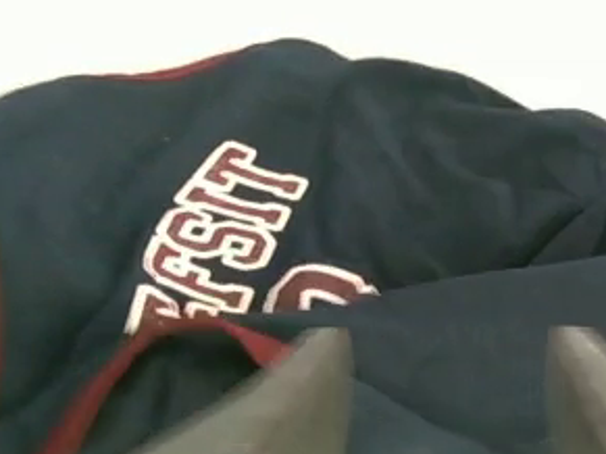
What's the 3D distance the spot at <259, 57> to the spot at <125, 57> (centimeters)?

About 6.8 centimeters.

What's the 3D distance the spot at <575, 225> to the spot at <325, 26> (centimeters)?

About 19.5 centimeters.

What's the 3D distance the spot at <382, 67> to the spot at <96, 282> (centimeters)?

About 20.1 centimeters.

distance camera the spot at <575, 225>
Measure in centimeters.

About 47.5 centimeters.

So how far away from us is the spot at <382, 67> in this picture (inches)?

About 18.5 inches.

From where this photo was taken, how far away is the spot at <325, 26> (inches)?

About 19.6 inches.

